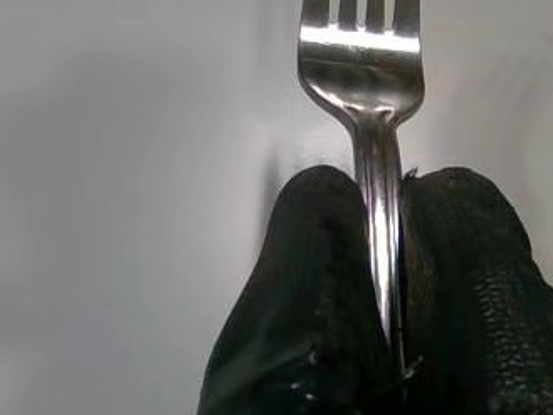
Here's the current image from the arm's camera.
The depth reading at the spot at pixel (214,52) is 0.178m.
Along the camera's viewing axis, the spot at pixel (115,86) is 0.176m out.
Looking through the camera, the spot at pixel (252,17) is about 0.182m away.
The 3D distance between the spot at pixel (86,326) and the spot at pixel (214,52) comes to 0.075m.
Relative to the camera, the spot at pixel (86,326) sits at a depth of 0.146m.
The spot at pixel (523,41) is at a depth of 0.187m.
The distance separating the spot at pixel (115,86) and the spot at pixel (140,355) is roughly 0.069m.
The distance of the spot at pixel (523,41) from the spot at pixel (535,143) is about 0.036m.
